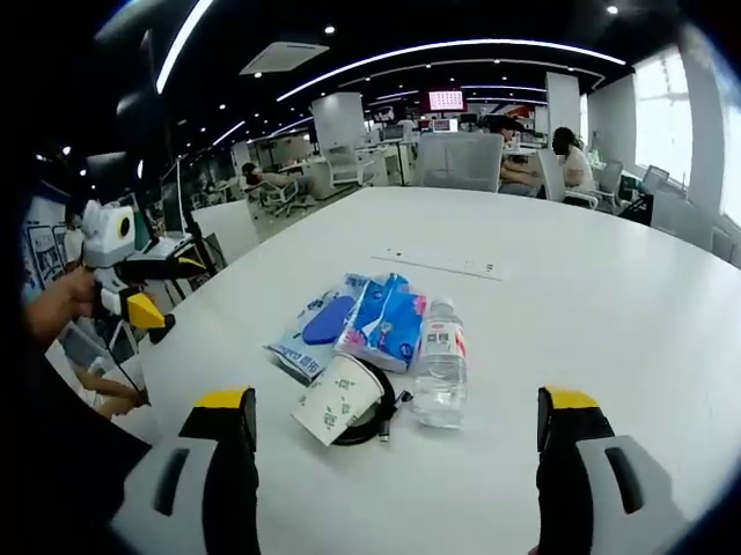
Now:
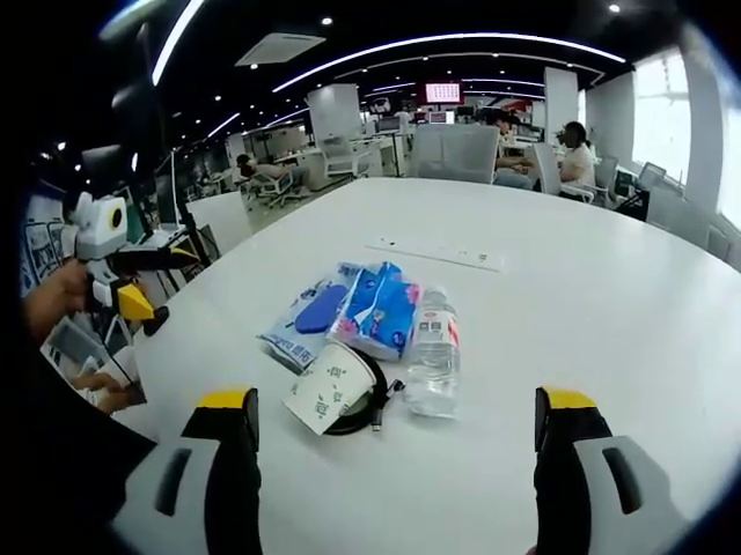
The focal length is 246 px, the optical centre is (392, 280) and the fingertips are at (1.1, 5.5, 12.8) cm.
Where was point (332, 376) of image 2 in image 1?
[341, 388]
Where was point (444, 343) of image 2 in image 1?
[451, 355]
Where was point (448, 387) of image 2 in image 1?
[455, 399]
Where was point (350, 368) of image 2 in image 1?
[358, 380]
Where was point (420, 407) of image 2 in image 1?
[428, 418]
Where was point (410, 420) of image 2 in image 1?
[417, 430]
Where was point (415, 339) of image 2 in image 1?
[422, 350]
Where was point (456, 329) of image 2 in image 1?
[464, 340]
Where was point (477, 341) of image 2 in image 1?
[483, 351]
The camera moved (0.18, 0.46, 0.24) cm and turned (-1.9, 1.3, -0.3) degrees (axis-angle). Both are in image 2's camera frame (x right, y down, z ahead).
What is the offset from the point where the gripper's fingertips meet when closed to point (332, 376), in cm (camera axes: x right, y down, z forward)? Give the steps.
In image 1: (341, 388)
Lens distortion: small
Corrected for the turn = (341, 388) rotated by (1.9, -1.3, 0.3) degrees = (335, 379)
Disparity in x = 335 - 332 = 3 px, too small to triangulate
Depth ~ 21.4 cm
Right of the camera ~ -5.6 cm
Down from the camera ~ 9.0 cm
Offset = (right, down, depth) - fingertips = (-5.6, 9.0, 21.4) - (1.1, 5.5, 12.8) = (-6.7, 3.5, 8.6) cm
Between the fingers? no
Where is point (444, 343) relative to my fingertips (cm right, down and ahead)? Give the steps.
In image 1: (451, 355)
Lens distortion: small
Corrected for the turn = (451, 355) rotated by (1.9, -1.3, 0.3) degrees = (444, 346)
Disparity in y = 346 - 343 = 3 px, too small to triangulate
Depth ~ 25.6 cm
Right of the camera ~ 5.6 cm
Down from the camera ~ 6.9 cm
Offset = (right, down, depth) - fingertips = (5.6, 6.9, 25.6) - (1.1, 5.5, 12.8) = (4.5, 1.4, 12.8) cm
Between the fingers? no
